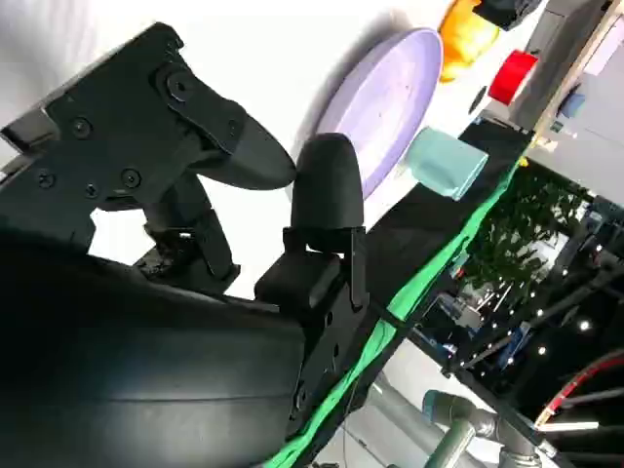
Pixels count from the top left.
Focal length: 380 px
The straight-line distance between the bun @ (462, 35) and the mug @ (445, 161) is 178 millimetres.
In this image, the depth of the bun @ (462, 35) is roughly 379 millimetres.
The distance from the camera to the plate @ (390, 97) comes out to 377 millimetres.
